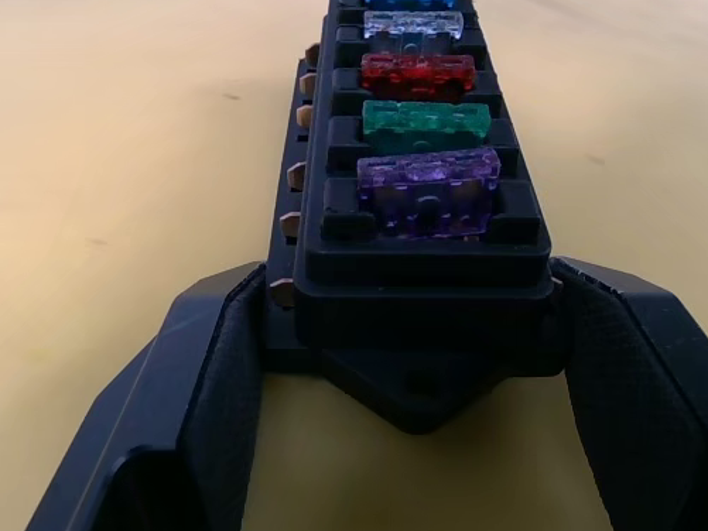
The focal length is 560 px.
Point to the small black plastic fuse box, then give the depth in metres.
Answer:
(420,202), 0.086 metres

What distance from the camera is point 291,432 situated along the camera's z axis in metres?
0.093

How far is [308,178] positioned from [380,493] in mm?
52

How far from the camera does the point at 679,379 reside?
0.203 feet

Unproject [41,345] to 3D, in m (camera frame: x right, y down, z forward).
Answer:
(-0.054, 0.014, 0.095)

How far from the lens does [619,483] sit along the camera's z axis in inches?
2.80

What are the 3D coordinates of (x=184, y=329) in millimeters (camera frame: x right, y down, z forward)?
(-21, 8, 70)

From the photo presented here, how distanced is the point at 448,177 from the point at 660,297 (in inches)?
1.34

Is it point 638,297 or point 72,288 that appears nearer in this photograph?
point 638,297

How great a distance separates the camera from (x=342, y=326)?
0.084 metres

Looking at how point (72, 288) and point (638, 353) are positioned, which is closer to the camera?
point (638, 353)

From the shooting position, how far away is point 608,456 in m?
0.074

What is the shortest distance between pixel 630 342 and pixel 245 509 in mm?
60

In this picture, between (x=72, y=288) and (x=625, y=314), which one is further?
(x=72, y=288)

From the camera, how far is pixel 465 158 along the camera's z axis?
0.089 m

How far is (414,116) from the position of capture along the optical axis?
9.8 cm

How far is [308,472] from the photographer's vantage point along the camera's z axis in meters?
0.090

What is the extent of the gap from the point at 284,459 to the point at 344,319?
0.086 ft
